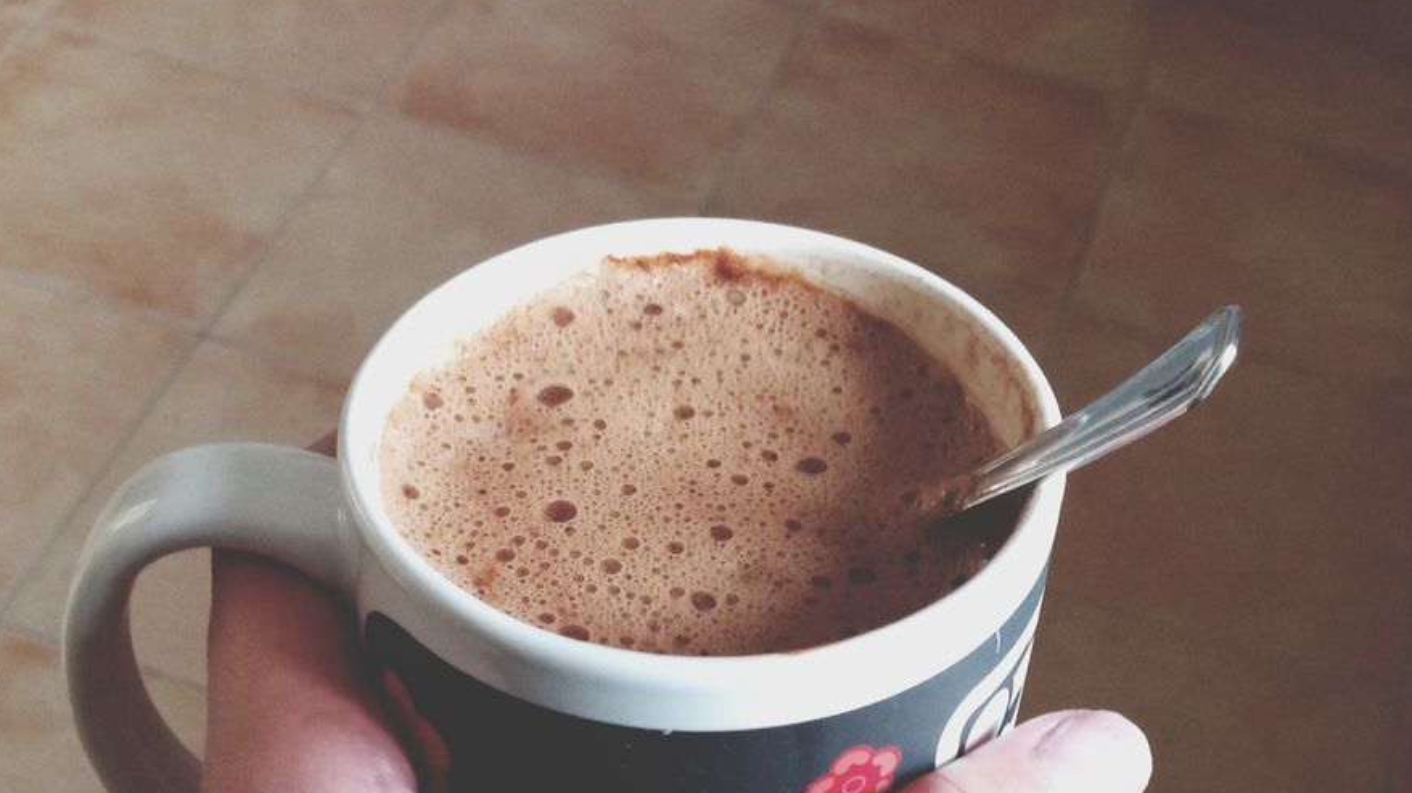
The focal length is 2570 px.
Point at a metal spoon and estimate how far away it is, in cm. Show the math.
Pixel: (1116, 410)
Endpoints: (948, 513), (1242, 320)
Apparent size = sqrt((1242 - 948)**2 + (513 - 320)**2) = 352 px
True size ~ 4.2 cm
Depth = focal length * true size / apparent size = 2570 * 4.2 / 352 = 30.7 cm
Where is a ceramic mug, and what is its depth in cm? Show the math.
Pixel: (600, 695)
Endpoints: (81, 563), (1020, 671)
Apparent size = sqrt((1020 - 81)**2 + (671 - 563)**2) = 945 px
True size ~ 11.3 cm
Depth = focal length * true size / apparent size = 2570 * 11.3 / 945 = 30.7 cm
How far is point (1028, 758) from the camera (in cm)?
32.3
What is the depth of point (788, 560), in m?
0.32
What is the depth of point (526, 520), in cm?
32.5
